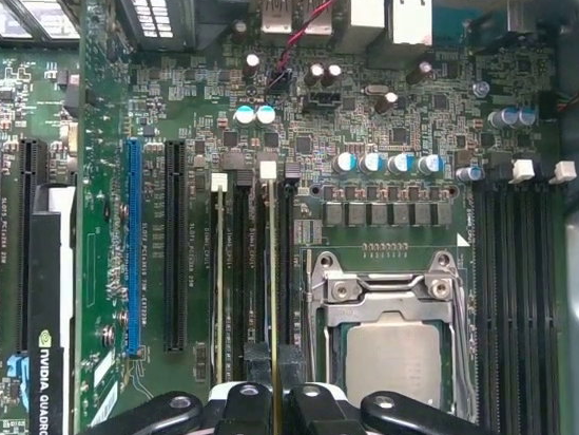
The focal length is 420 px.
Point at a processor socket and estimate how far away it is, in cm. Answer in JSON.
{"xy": [394, 348], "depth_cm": 18.4}
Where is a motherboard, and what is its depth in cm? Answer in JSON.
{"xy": [174, 101], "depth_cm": 18.9}
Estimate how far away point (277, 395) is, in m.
0.127
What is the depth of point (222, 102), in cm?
19.1
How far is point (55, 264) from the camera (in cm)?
11.4
